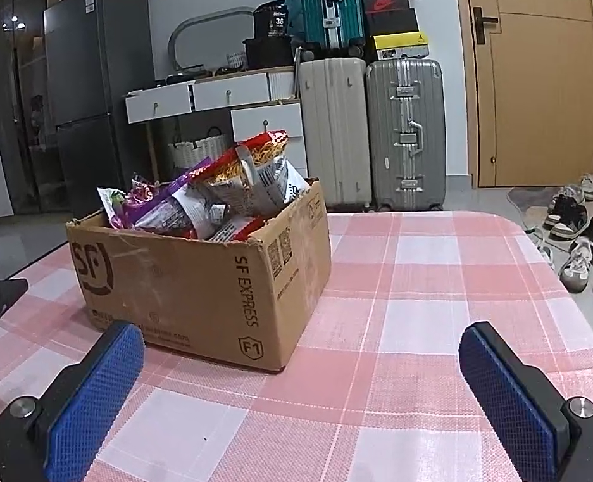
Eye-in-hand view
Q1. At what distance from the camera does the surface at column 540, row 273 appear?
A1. approx. 37.7 centimetres

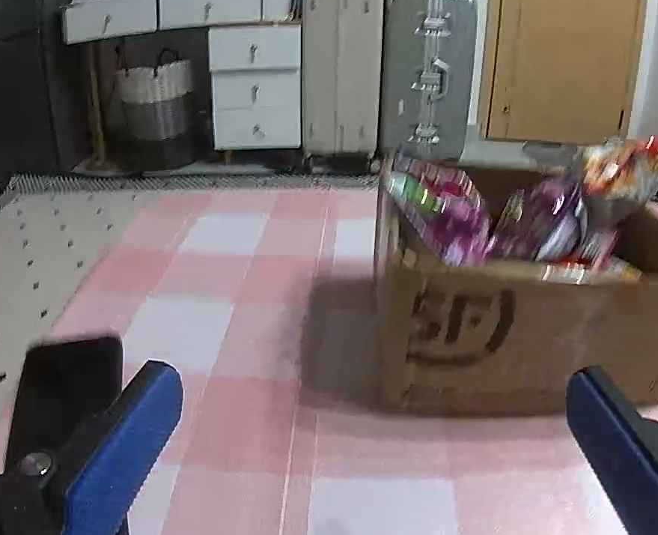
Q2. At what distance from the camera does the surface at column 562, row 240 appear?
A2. approx. 31.0 centimetres

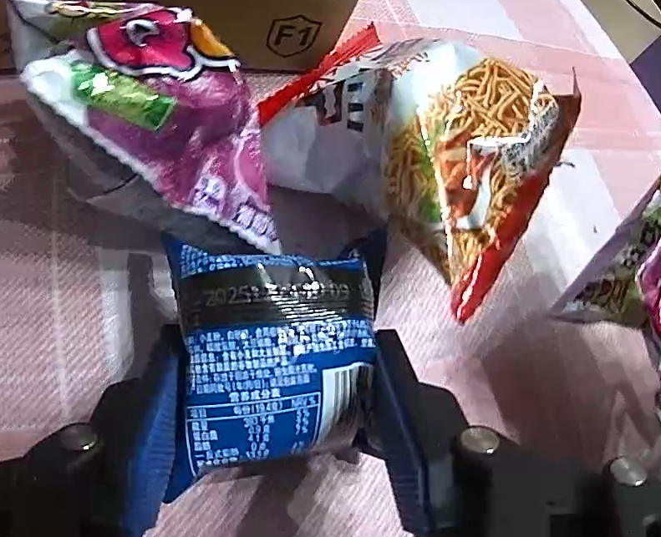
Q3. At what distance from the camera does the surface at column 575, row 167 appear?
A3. approx. 25.2 centimetres

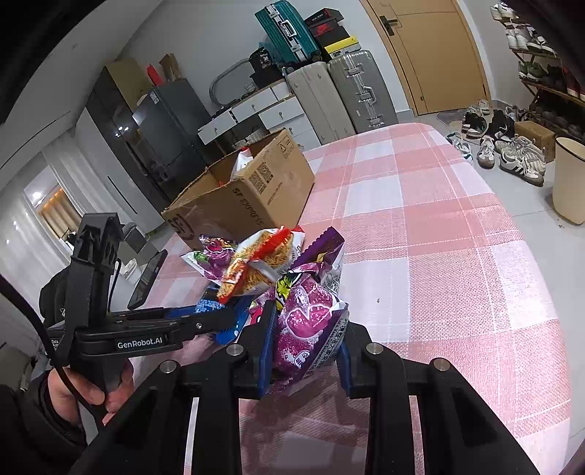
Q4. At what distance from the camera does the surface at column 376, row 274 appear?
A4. approx. 21.0 centimetres

